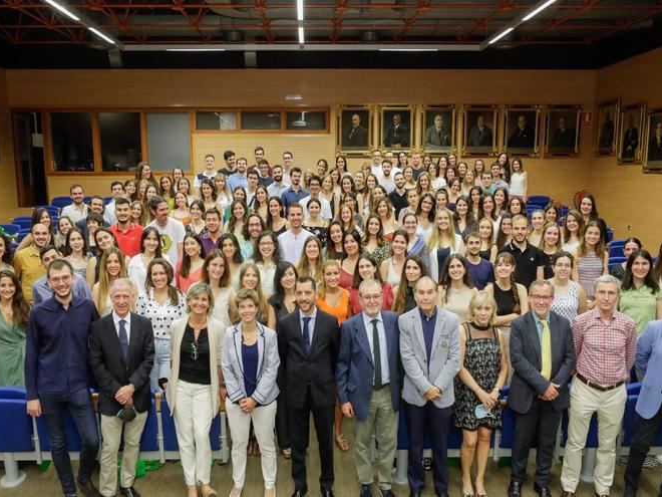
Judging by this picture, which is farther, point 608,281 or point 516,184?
point 516,184

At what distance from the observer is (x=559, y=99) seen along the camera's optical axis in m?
13.9

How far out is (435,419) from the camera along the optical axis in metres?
3.79

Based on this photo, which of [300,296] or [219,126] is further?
[219,126]

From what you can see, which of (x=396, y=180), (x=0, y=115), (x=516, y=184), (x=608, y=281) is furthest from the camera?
(x=0, y=115)

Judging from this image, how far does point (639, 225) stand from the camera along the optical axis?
1179 centimetres

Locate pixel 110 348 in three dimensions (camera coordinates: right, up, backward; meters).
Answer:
(-1.60, -0.73, -3.71)

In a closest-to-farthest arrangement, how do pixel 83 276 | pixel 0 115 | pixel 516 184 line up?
pixel 83 276 < pixel 516 184 < pixel 0 115

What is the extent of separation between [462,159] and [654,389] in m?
11.0

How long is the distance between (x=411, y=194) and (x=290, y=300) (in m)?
3.86

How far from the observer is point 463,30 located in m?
12.5

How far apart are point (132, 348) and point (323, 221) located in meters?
3.43

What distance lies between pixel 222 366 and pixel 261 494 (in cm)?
111

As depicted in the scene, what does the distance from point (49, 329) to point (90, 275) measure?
1486mm

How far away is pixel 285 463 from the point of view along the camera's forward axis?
14.5 ft

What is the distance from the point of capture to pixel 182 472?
168 inches

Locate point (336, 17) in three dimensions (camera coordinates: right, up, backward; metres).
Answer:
(0.12, 5.00, -11.05)

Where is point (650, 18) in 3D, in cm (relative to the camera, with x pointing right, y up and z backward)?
(706, 508, -1121)

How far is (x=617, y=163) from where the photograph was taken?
12701 mm

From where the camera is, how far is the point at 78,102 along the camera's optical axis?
13.8m

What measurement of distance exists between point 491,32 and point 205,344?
39.5ft

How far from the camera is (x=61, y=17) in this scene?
38.0ft
